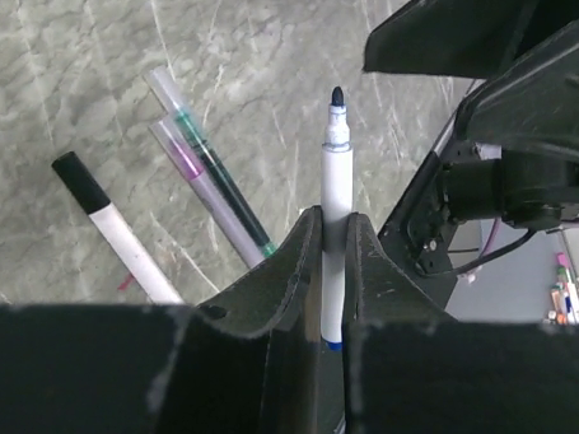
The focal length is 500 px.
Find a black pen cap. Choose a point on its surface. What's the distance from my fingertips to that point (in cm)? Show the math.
Where the fingertips would meet: at (339, 223), depth: about 14.9 cm
Black pen cap: at (69, 166), depth: about 23.7 cm
Ahead = object depth - fingertip depth = 23.7 - 14.9 = 8.8 cm
Right of the fingertips: about -13.3 cm
Down from the fingertips: about -1.7 cm
Total distance = sqrt(ahead^2 + right^2 + down^2) = sqrt(8.8^2 + (-13.3)^2 + (-1.7)^2) = 16.0 cm
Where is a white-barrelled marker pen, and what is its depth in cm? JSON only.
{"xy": [90, 197], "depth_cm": 24.2}
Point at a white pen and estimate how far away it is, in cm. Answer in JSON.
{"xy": [337, 150], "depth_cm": 13.6}
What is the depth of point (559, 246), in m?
0.87
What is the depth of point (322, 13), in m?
0.42
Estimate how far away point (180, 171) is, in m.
0.29
